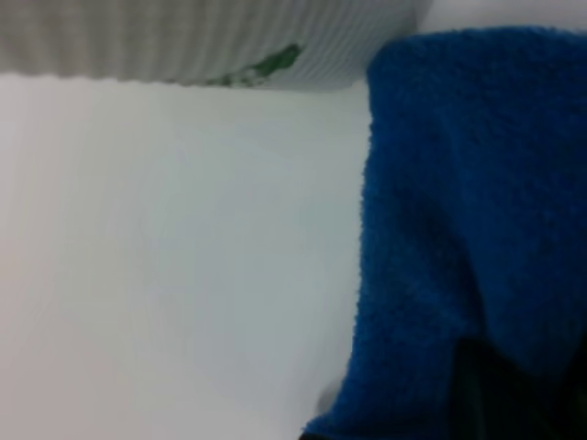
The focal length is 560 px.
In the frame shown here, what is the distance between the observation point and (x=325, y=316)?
157 millimetres

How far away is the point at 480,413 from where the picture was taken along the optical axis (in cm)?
9.1

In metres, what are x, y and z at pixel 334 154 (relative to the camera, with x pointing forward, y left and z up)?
(0.150, -0.012, 0.019)

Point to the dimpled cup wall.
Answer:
(183, 40)

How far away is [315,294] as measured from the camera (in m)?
0.157

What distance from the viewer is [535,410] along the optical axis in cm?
9.3

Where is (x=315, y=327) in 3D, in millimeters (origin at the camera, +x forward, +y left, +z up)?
(159, -8, -29)

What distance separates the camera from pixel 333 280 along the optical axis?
155mm

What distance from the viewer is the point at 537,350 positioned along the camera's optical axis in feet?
0.358

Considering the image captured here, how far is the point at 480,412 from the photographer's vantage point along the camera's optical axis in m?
0.092

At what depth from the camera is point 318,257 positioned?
0.156 meters
